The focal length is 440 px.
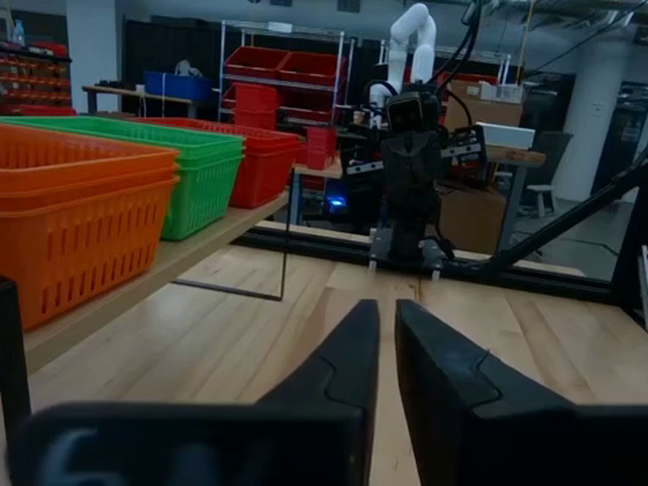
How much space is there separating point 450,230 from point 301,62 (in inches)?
119.67

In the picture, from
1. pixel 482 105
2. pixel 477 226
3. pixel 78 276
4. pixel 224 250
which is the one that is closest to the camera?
pixel 78 276

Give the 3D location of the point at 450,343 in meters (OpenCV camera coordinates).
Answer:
(0.023, 0.018, 0.078)

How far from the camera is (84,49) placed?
4.822m

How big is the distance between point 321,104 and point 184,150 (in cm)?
480.4

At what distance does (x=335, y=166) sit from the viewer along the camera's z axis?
99.37 inches

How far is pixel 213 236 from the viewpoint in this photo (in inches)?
13.50

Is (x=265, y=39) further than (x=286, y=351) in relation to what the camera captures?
Yes

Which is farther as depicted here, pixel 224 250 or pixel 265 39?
pixel 265 39

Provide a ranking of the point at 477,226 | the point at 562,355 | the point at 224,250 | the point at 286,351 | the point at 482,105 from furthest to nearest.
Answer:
the point at 482,105
the point at 477,226
the point at 224,250
the point at 562,355
the point at 286,351

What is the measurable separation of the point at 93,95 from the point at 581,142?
542.2cm

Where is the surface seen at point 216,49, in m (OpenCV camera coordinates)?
(-1.144, -2.081, 4.783)

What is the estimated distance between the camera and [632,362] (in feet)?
1.694

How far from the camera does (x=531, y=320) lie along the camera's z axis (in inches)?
24.05

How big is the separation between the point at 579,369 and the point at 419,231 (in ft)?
1.066

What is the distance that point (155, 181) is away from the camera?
247 mm

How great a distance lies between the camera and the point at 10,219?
16.9cm

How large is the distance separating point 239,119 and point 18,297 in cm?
227.9

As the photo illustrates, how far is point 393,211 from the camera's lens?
2.407ft

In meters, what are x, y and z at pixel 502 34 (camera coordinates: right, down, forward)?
(1.945, -2.266, 4.619)

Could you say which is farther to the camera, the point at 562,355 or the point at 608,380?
the point at 562,355

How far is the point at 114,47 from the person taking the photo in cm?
478.7

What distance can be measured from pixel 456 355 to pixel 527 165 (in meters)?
2.511
